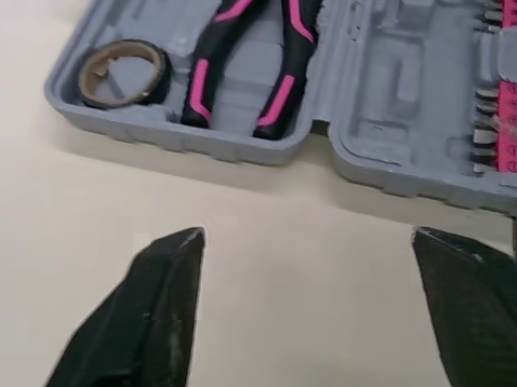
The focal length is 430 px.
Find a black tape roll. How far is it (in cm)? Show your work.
Pixel: (92, 74)
Edge pixels: (77, 78), (169, 67)
Span in pixels = √((169 - 77)² + (78 - 67)²) = 93 px
True span ≈ 4.3 cm
Distance from the camera = focal length · true span / span in pixels = 430 · 4.3 / 93 = 19.9 cm
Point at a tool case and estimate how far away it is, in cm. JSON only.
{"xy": [399, 64], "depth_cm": 20.1}
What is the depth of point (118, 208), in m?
0.18
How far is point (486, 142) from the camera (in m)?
0.18
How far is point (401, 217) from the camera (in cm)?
17.8
